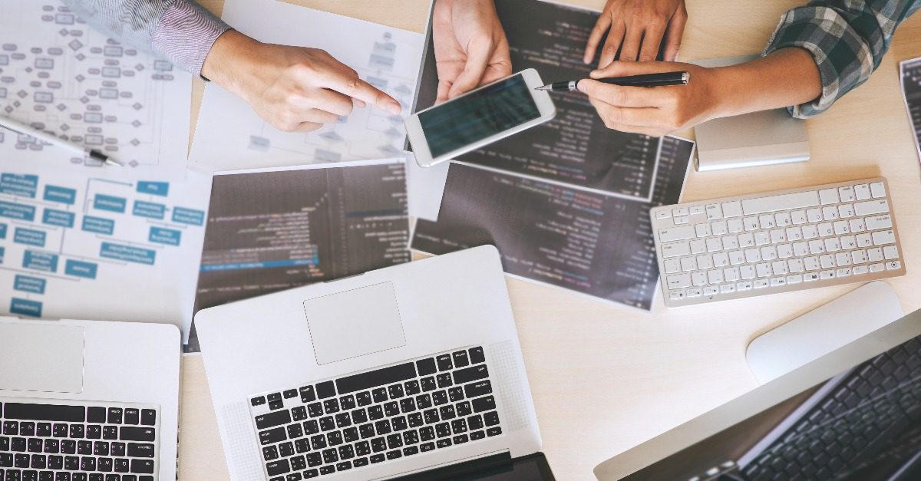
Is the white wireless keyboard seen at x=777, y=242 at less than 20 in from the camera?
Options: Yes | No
No
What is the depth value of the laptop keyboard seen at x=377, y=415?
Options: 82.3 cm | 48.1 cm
82.3 cm
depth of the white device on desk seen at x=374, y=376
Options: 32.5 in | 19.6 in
32.5 in
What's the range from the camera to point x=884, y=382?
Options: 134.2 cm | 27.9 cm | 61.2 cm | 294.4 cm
61.2 cm
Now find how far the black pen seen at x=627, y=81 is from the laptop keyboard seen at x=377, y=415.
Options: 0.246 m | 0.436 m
0.436 m
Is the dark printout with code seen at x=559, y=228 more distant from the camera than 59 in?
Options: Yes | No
No
